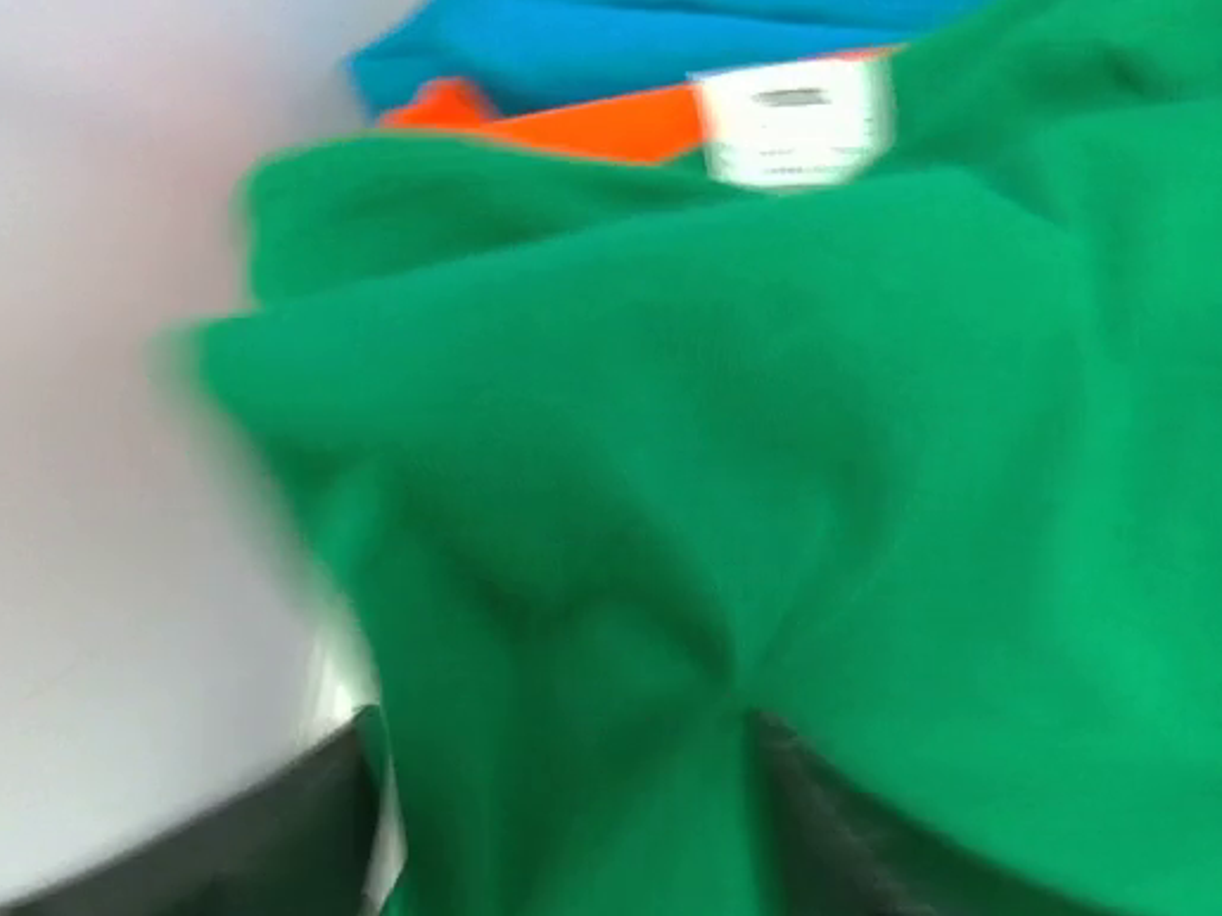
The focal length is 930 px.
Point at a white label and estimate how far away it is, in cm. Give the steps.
Pixel: (788, 124)
Endpoints: (705, 137), (891, 112)
Apparent span = √((891 − 705)² + (137 − 112)²) = 188 px
Physical span ≈ 3.9 cm
Depth = focal length × physical span / apparent span = 930 × 3.9 / 188 = 19.3 cm
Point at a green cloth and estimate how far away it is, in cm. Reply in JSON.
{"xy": [952, 459], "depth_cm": 16.6}
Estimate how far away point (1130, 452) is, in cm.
17.5
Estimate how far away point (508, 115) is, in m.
0.22
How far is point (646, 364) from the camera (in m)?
0.16
